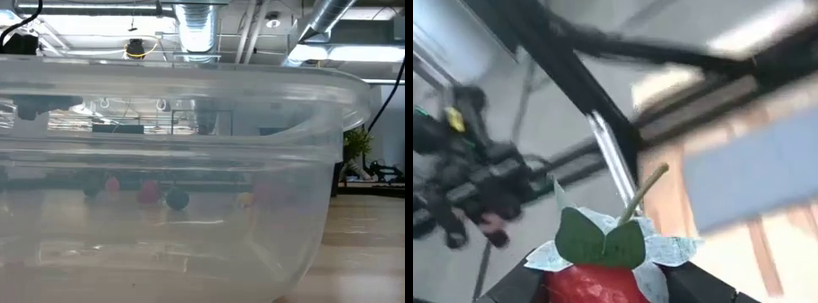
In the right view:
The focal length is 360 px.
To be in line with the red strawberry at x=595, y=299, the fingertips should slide 0.3 cm to the left.
